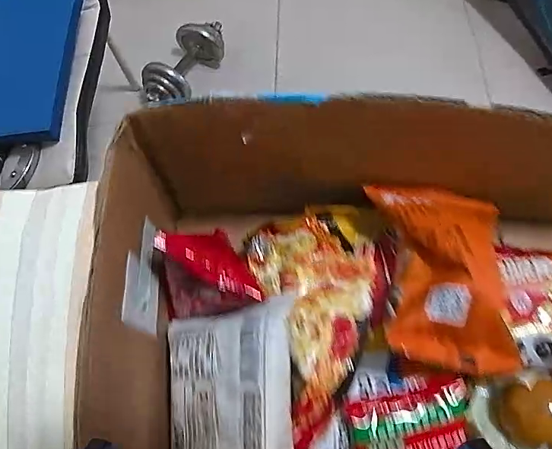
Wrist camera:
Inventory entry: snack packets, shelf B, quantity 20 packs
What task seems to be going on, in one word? Packing
Okay, the spot at pixel <328, 258> versus the spot at pixel <218, 87>: which one's closer to the camera? The spot at pixel <328, 258>
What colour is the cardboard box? Brown
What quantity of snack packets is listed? 20 packs
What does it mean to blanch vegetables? Boil briefly, then chill quickly
From this vantage point, how far off is the orange packet seen at <450, 292>? 18.4 cm
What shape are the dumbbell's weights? The dumbbell's weights are round discs.
In terms of depth, which comes first from the camera: the spot at pixel <431, 253> or the spot seen at <526, 3>? The spot at pixel <431, 253>
